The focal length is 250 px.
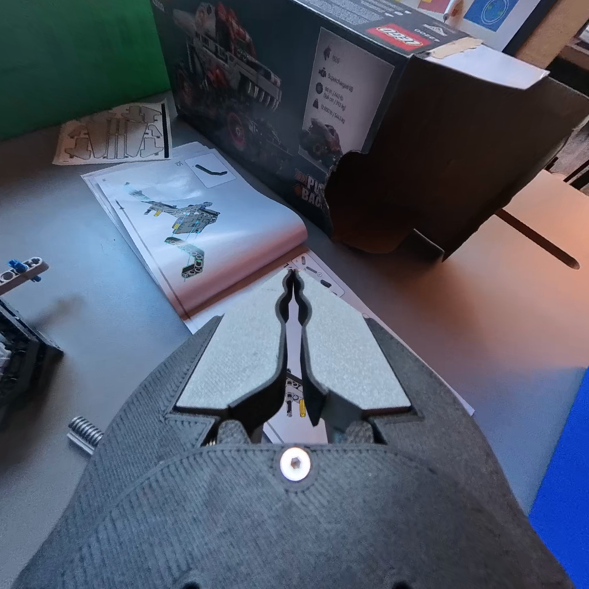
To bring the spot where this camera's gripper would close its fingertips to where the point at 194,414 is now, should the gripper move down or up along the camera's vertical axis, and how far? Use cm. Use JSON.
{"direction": "down", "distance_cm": 4.5}

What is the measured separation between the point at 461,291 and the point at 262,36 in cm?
26.8

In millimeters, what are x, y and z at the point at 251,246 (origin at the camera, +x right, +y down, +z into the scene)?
(-35, -39, 202)

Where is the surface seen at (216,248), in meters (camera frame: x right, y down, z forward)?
(-0.061, -0.036, 0.192)

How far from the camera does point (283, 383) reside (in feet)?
0.249

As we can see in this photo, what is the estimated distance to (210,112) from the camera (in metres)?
0.264

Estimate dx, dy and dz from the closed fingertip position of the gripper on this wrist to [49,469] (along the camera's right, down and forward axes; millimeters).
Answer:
(-137, 112, -14)

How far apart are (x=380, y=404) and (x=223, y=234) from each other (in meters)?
0.176

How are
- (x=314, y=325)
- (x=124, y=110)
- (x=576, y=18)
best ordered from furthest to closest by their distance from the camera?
1. (x=124, y=110)
2. (x=576, y=18)
3. (x=314, y=325)

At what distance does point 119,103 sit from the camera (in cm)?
30.2

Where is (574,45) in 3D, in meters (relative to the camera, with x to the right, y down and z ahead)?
(1.039, -0.923, 0.916)

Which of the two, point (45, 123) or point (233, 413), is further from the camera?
point (45, 123)

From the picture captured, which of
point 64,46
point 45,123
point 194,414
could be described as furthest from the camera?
point 45,123

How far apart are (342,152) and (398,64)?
0.192ft

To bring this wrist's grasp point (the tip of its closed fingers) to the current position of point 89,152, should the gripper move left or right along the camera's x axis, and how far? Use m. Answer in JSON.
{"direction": "left", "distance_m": 0.215}

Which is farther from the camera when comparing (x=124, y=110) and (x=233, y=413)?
(x=124, y=110)

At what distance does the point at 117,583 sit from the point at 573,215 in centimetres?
52.2

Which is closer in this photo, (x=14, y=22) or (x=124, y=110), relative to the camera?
(x=14, y=22)

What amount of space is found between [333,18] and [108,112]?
295 millimetres

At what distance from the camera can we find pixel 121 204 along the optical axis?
228 mm

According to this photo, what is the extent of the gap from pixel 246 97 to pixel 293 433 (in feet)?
0.896

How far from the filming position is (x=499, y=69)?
0.437 feet

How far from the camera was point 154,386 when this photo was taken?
0.069 meters

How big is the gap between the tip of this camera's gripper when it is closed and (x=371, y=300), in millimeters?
101

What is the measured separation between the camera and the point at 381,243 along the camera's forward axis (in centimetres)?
24.4

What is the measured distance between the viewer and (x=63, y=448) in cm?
14.4

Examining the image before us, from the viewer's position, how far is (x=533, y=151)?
0.169 meters
